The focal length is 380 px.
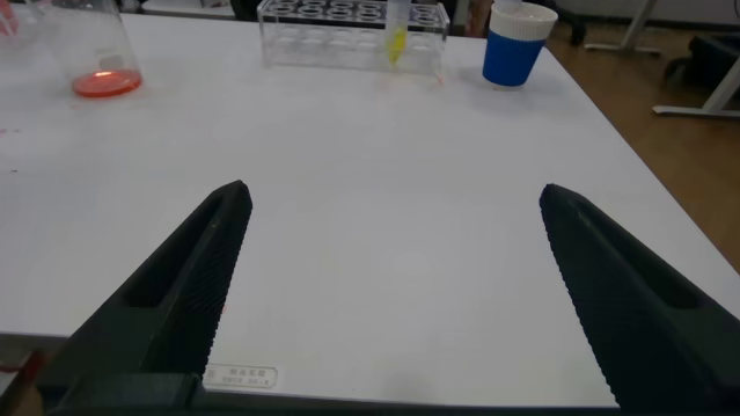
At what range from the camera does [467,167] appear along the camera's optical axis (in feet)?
1.210

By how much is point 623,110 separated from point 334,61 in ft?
6.861

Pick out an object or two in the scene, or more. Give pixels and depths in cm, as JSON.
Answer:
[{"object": "small table", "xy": [382, 254], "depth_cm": 28.3}]

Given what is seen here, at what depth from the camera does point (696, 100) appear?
2.169 m

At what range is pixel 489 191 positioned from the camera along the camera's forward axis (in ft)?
1.128

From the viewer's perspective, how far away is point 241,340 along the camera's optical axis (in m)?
0.226

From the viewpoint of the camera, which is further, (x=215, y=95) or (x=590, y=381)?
(x=215, y=95)

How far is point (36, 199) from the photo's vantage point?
0.301m

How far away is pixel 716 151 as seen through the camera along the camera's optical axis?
1.782 metres

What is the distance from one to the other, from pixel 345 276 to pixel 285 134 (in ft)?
0.625

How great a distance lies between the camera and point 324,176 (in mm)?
345

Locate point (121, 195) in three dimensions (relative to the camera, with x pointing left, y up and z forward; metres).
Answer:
(0.209, 0.011, 0.312)

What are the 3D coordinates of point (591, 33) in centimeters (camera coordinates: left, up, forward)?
(-176.8, 139.8, 299.8)

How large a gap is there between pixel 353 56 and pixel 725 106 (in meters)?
2.613

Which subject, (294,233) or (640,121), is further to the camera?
(640,121)

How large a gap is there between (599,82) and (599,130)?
224.5 cm

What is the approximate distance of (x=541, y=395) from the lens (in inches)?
8.37

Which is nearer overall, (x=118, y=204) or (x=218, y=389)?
(x=218, y=389)
